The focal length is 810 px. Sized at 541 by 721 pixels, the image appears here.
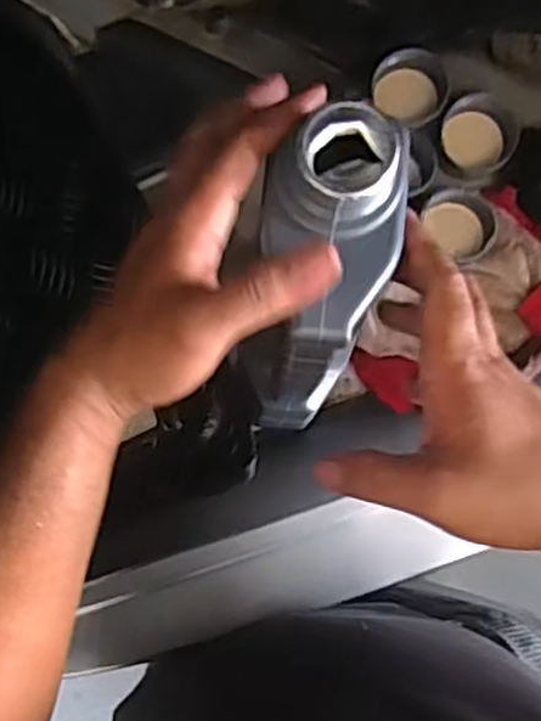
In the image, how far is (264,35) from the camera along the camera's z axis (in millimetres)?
611

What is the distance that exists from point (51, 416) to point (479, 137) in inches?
15.46

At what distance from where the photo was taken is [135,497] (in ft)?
1.789

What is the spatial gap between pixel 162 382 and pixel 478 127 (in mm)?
363

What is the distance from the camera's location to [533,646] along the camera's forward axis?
0.537 meters

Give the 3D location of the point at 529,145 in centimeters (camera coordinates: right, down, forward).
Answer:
(16.8, -13.6, 61.7)

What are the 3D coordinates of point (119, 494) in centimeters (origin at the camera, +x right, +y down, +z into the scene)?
(-10.5, 9.4, 55.3)

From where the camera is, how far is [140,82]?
60.1 cm

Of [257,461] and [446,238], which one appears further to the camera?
[446,238]

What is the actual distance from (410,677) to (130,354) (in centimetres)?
18.7

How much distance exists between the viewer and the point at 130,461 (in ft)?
1.820

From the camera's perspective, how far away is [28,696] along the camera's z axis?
35.0 centimetres

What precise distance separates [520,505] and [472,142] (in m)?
0.341

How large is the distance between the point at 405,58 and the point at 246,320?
1.082ft

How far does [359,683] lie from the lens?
34.5cm

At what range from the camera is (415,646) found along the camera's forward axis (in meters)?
0.391

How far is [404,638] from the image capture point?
1.305 feet

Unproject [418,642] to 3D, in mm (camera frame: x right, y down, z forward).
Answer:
(73, 140, 397)

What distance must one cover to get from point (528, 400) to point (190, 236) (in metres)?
0.159
